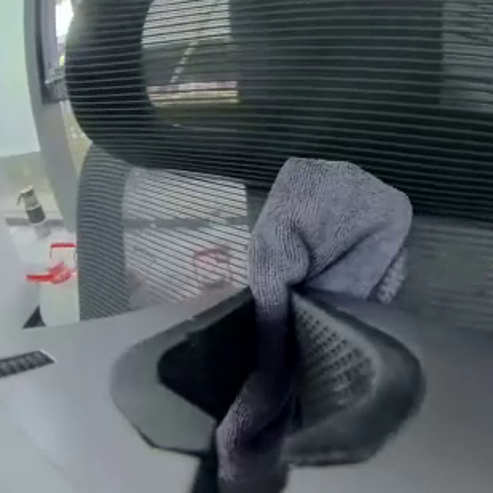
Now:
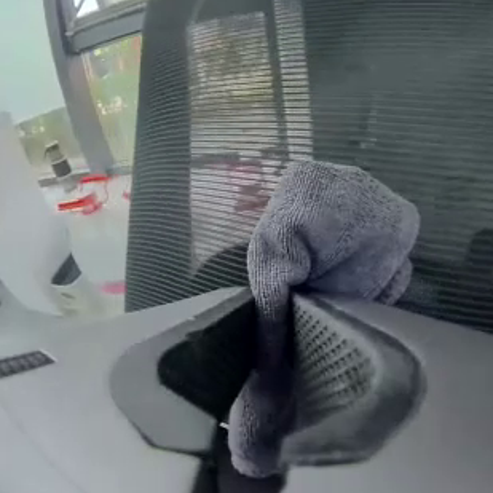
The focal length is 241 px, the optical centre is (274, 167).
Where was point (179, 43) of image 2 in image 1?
[113, 241]
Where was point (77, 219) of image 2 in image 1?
[46, 284]
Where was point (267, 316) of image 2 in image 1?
on the gripper
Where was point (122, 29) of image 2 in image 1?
hidden
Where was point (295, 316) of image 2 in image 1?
on the gripper
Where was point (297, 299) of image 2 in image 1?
on the gripper
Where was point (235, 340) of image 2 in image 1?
on the gripper
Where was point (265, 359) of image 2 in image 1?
on the gripper
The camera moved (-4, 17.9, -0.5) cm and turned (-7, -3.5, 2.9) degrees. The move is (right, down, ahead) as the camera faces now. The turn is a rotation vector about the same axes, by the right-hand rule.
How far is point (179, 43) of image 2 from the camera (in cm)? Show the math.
In image 1: (113, 241)
Lens distortion: too large to triangulate
Estimated depth ≈ 22.3 cm
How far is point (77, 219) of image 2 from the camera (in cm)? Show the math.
In image 1: (46, 284)
Lens distortion: too large to triangulate
Estimated depth ≈ 68.0 cm
